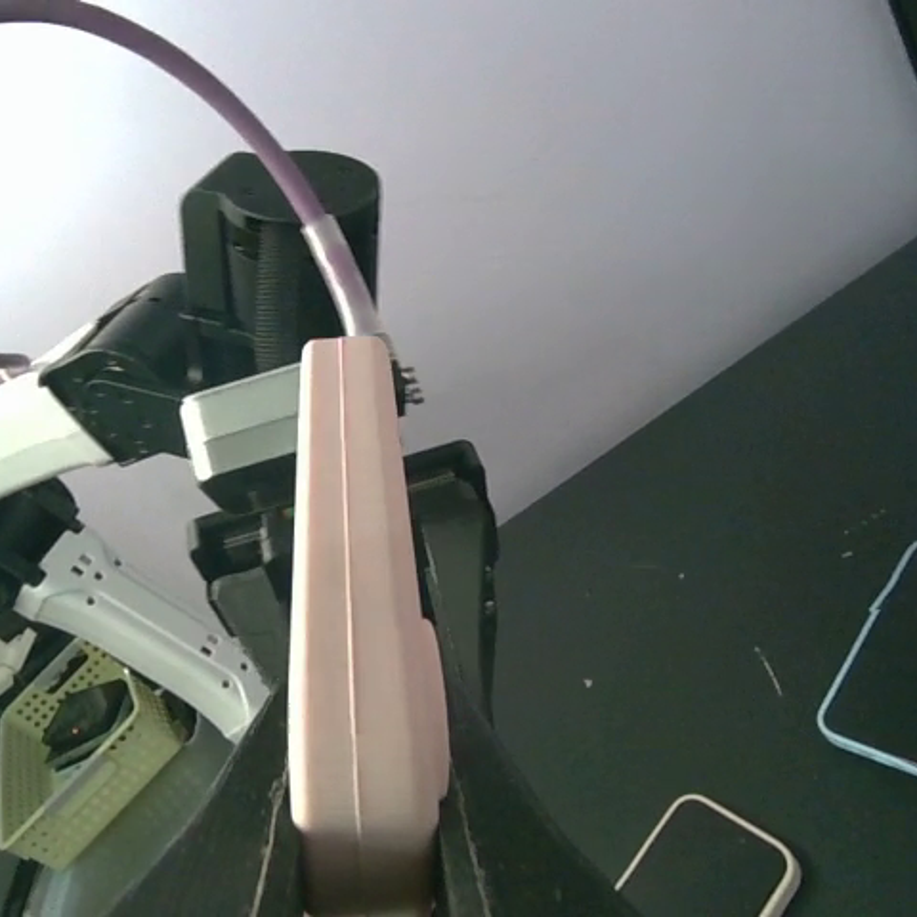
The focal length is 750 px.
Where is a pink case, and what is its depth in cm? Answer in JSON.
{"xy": [365, 688], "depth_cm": 7.3}
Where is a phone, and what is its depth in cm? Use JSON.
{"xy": [705, 864], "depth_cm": 41.5}
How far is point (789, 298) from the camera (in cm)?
75.8
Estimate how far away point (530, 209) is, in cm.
71.5
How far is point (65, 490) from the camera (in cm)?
52.7
